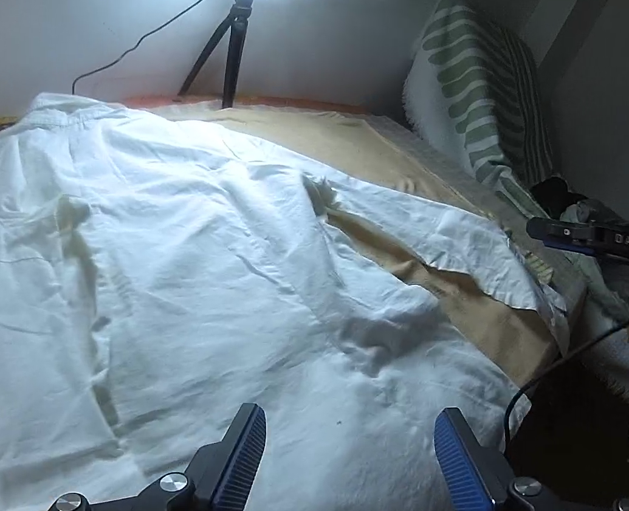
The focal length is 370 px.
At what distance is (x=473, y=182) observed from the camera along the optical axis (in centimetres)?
67.3

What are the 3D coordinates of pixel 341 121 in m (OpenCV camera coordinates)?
(0.044, -0.244, 0.645)

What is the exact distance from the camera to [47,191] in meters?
0.268

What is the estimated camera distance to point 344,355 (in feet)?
0.779

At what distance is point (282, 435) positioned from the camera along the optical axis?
0.182 metres

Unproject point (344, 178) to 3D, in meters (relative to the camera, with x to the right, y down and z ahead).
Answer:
(0.036, -0.094, 0.448)

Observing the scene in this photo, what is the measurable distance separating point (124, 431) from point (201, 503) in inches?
4.83

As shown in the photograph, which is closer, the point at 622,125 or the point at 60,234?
the point at 60,234

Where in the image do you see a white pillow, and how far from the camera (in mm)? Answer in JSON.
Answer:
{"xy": [468, 75], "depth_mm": 728}

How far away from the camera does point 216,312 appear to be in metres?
0.236

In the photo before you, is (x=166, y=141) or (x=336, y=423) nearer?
(x=336, y=423)

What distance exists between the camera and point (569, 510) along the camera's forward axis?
51mm

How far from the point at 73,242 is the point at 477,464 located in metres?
0.260

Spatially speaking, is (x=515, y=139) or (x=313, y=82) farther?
(x=515, y=139)

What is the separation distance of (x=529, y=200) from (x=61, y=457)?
2.671 feet

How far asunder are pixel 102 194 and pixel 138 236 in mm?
69

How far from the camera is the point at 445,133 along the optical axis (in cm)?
78.3

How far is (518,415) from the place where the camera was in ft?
0.814
